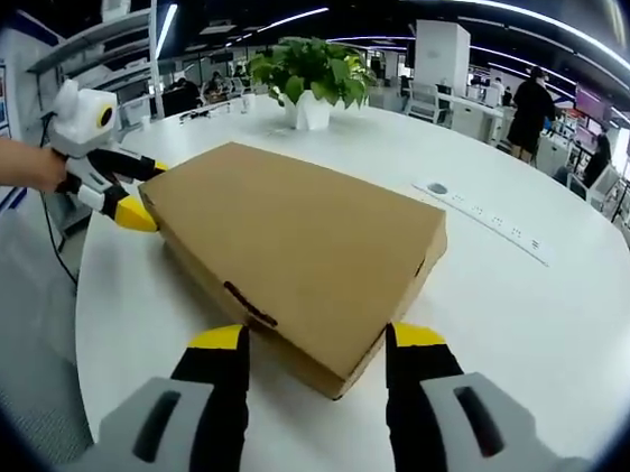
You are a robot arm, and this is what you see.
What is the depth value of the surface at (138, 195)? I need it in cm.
~39.6 centimetres.
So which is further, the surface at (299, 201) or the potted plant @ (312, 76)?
The potted plant @ (312, 76).
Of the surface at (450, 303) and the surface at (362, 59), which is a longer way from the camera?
The surface at (362, 59).
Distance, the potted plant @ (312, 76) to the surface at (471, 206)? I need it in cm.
~49.4 centimetres.
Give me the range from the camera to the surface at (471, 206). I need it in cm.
~34.4 centimetres.
